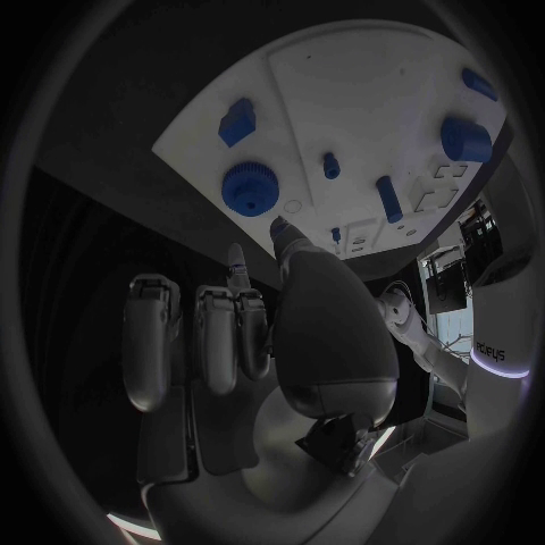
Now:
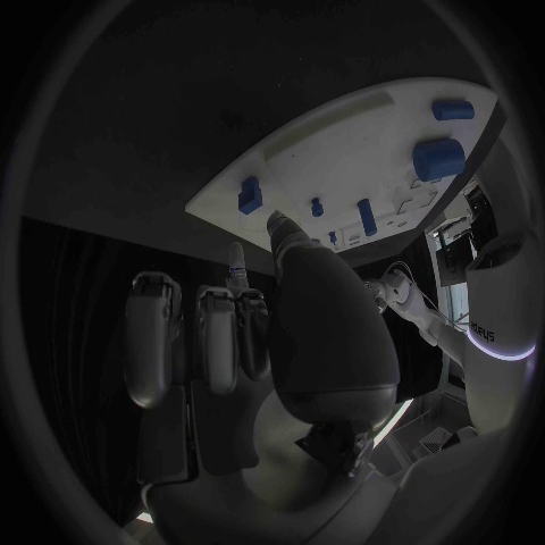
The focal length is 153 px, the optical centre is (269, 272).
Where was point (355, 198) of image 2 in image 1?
[376, 171]
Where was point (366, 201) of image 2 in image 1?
[387, 179]
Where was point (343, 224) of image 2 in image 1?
[350, 219]
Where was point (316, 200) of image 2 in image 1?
[329, 155]
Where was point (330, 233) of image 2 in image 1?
[334, 229]
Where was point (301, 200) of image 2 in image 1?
[309, 152]
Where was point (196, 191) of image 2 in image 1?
[169, 121]
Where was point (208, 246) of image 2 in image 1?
[183, 222]
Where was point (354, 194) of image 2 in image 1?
[376, 164]
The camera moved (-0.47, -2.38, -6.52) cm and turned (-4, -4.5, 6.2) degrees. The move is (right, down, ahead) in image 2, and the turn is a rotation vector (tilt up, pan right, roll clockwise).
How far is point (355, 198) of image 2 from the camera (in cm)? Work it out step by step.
Same point in image 1: (376, 171)
Lens distortion: too large to triangulate
Depth by eye ≈ 16.6 cm
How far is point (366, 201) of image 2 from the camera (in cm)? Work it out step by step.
Same point in image 1: (387, 179)
Lens distortion: too large to triangulate
Depth by eye ≈ 16.7 cm
